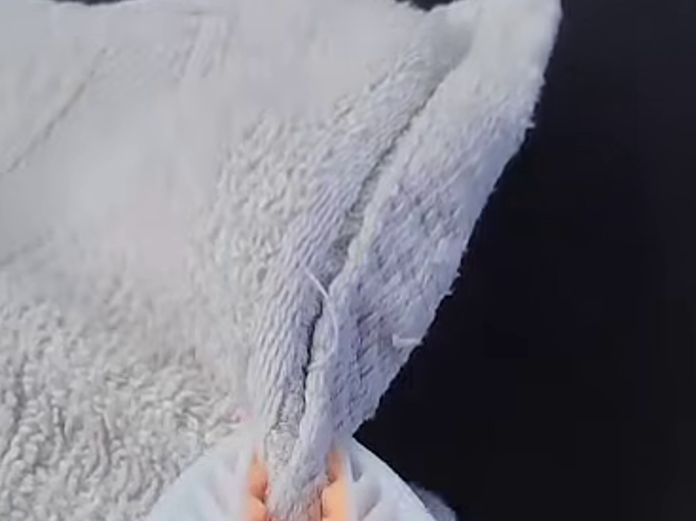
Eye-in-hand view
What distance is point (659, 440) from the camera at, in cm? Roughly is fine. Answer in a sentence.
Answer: Point (659, 440) has a depth from the camera of 16 centimeters.
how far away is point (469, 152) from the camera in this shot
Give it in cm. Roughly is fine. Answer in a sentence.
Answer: Relative to the camera, point (469, 152) sits at a depth of 14 centimeters.
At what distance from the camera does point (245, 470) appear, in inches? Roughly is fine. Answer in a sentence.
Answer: The z-distance from the camera to point (245, 470) is 5 inches.
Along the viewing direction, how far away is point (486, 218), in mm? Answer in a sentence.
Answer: The camera sees point (486, 218) at a depth of 182 millimeters.
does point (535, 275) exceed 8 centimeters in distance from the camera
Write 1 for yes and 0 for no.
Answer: 1
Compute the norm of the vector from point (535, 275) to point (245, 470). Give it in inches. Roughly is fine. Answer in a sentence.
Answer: The estimated distance from point (245, 470) to point (535, 275) is 3 inches.
